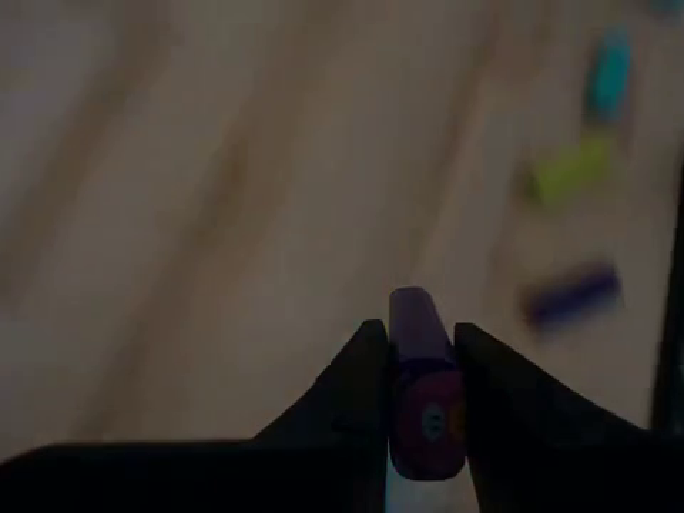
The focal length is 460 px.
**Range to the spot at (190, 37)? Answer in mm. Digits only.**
310

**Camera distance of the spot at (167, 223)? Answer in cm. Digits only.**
27.8

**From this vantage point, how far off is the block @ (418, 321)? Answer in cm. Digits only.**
10.2

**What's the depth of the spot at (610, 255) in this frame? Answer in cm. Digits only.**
34.3

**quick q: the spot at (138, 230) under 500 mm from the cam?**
Yep

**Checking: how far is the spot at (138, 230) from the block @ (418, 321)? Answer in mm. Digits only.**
219

